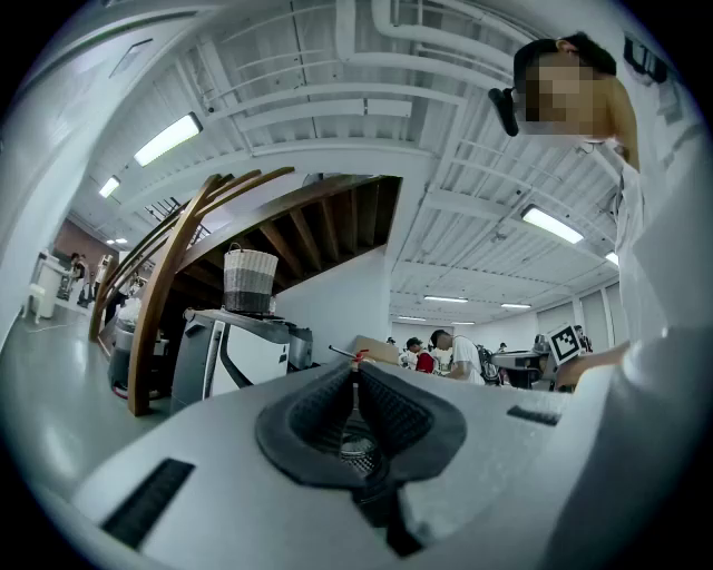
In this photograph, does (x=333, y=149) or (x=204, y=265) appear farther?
(x=204, y=265)

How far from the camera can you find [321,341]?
2129 millimetres

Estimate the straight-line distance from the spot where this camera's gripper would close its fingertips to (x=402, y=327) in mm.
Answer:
5723

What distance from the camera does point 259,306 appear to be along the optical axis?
1.070 metres

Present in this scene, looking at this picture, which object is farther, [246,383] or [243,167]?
[243,167]

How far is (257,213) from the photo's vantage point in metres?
1.185

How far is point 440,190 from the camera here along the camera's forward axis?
1.573m

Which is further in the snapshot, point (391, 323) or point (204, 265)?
point (391, 323)

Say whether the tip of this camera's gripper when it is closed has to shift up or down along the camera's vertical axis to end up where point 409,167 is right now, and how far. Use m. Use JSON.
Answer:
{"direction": "up", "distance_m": 0.993}

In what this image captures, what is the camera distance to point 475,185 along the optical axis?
1.439 metres

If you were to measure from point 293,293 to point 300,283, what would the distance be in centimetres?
17.3

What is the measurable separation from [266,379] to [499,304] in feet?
20.925

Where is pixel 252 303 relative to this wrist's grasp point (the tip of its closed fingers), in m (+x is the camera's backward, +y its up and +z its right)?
(-0.923, -0.088, -0.705)

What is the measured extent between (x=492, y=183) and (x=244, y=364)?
2.641 m

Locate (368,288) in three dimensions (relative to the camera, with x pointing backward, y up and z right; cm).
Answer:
(-242.6, -9.2, 19.2)

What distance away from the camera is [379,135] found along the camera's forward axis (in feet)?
3.771

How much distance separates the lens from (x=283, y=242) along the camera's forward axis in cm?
162.9

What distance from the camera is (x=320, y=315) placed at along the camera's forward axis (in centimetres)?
223.7

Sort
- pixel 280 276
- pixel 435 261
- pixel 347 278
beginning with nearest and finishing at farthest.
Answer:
pixel 280 276 < pixel 347 278 < pixel 435 261

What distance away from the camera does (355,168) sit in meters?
1.253

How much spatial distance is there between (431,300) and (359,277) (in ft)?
10.106

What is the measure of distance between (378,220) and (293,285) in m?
1.480

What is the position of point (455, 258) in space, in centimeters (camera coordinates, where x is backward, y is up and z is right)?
(-291.4, 45.6, 191.3)

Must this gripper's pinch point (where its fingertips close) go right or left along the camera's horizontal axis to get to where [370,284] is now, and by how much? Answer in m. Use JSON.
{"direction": "right", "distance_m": 0.219}

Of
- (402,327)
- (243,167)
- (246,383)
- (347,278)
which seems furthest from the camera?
(402,327)

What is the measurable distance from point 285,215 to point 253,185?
1.452ft

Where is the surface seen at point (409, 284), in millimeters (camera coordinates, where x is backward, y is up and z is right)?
(-4226, -47, 1411)
